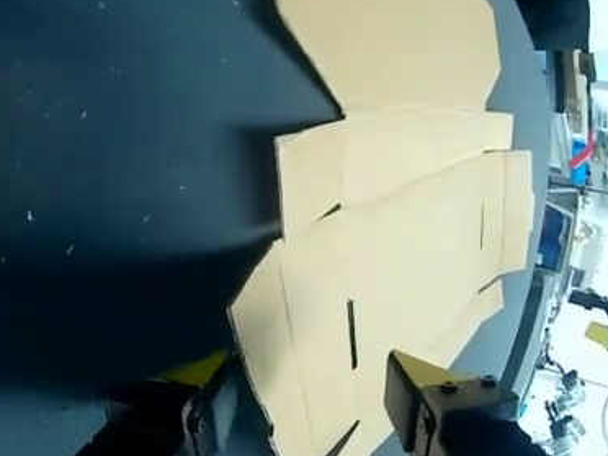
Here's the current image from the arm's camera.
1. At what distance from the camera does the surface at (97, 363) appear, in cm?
9 centimeters.
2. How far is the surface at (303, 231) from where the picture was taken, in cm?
13 centimeters.
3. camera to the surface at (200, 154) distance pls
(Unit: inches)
4 inches.
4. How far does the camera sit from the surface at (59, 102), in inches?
3 inches.
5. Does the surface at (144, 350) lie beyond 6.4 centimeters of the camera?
Yes.
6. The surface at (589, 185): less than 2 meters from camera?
No.
